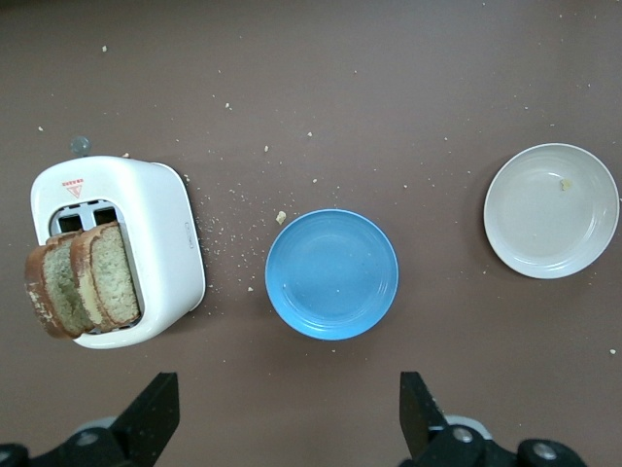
Input: Relative to the toaster, is the camera's pointing error a rightward one?
(A) yes (B) no
Output: A
Input: Is there more horizontal room between the toaster and the right edge of the photo than between it and the left edge?
(A) yes (B) no
Output: A
